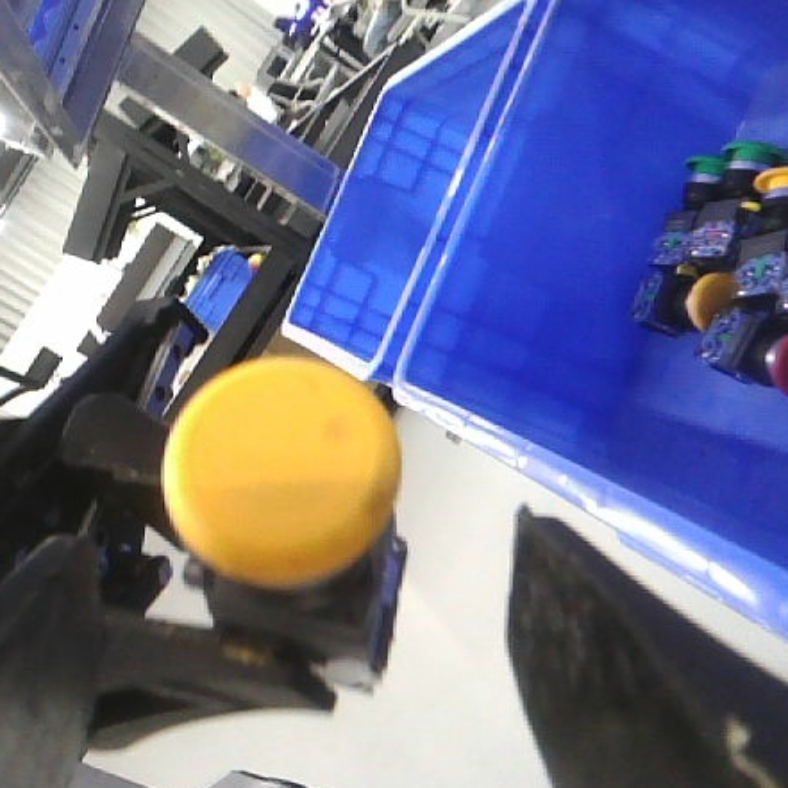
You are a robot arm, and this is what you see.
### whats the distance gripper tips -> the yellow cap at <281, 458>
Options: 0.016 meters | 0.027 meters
0.027 meters

